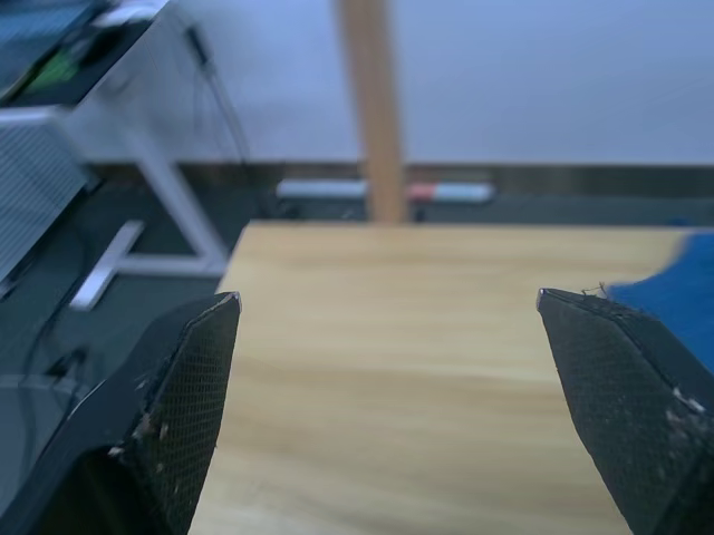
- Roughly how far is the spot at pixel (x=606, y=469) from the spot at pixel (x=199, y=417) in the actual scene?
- 0.072 metres
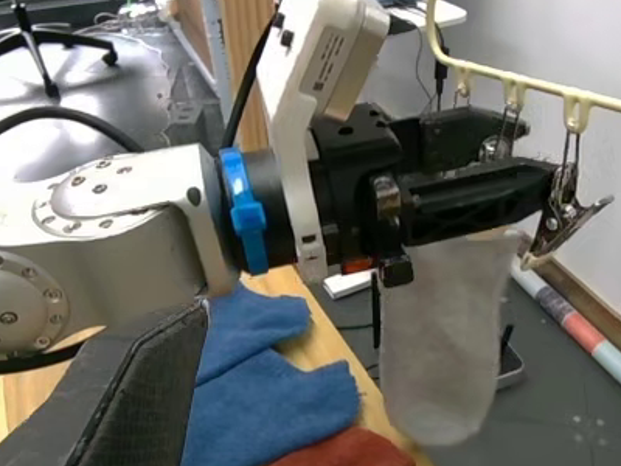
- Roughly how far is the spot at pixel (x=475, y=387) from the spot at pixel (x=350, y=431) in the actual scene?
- 0.104 metres
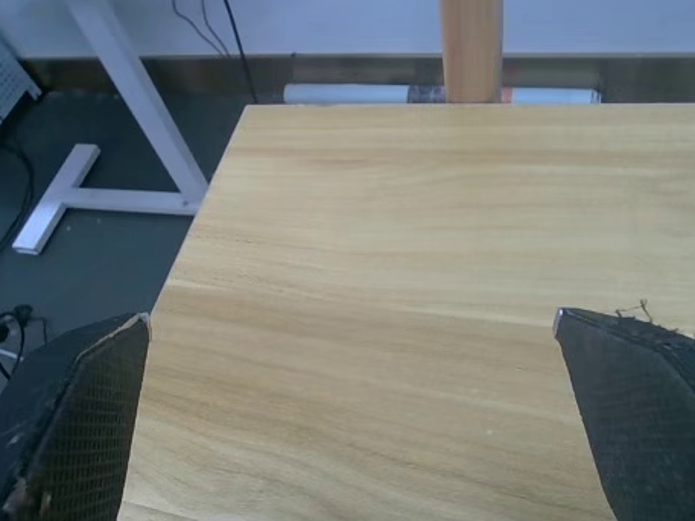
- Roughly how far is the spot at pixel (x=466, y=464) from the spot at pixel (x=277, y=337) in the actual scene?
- 0.076 metres
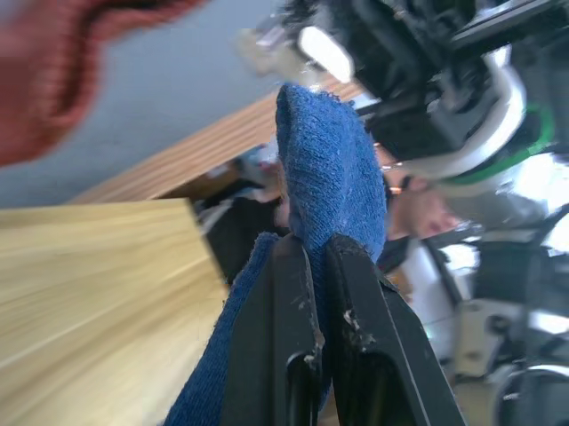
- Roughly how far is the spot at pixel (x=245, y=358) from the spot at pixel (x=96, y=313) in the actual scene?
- 0.252 metres
